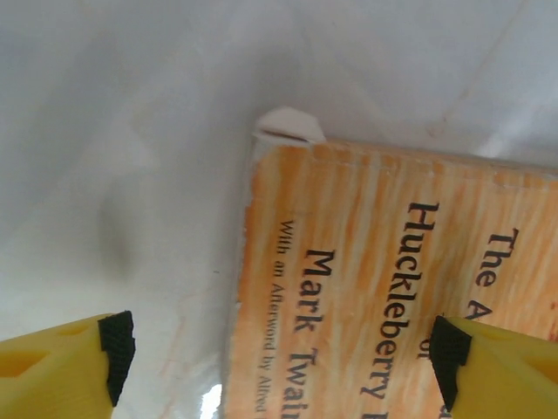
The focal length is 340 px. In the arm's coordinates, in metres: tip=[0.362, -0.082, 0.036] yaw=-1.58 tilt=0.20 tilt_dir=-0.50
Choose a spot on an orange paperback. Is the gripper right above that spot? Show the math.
Orange paperback: at (366, 279)
Going straight down, the gripper lands at: (282, 332)
Offset right in the picture ≈ 0.021 m
Offset up in the picture ≈ 0.017 m
Picture right, in the arm's axes = (cos(yaw), sin(yaw)) = (cos(-1.58), sin(-1.58)) = (-0.009, -1.000)
Picture up, in the arm's axes = (-sin(yaw), cos(yaw)) = (1.000, -0.009)
Move = offset right × picture right + offset up × picture up = 0.021 × (-0.009, -1.000) + 0.017 × (1.000, -0.009) = (0.017, -0.021) m
Goal = tip + move = (0.362, -0.082) + (0.017, -0.021) = (0.379, -0.103) m
Distance to move = √(0.017² + (-0.021)²) = 0.027 m
Lined up (within 0.02 m)? 0.027 ≥ 0.02, so no
